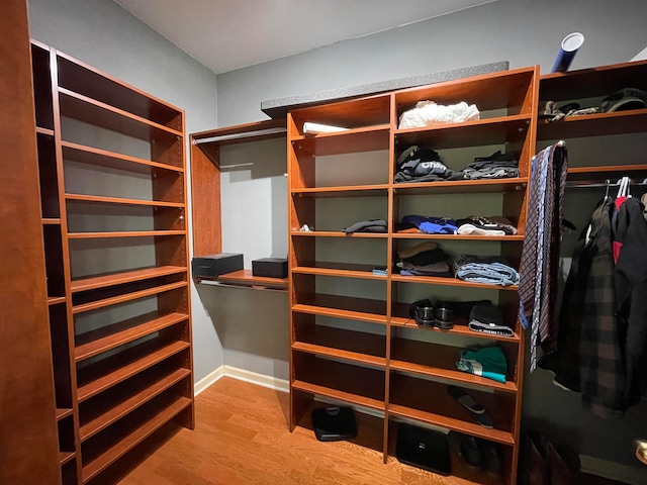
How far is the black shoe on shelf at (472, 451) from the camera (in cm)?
153.2
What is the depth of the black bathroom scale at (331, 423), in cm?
181.6
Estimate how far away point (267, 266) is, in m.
1.894
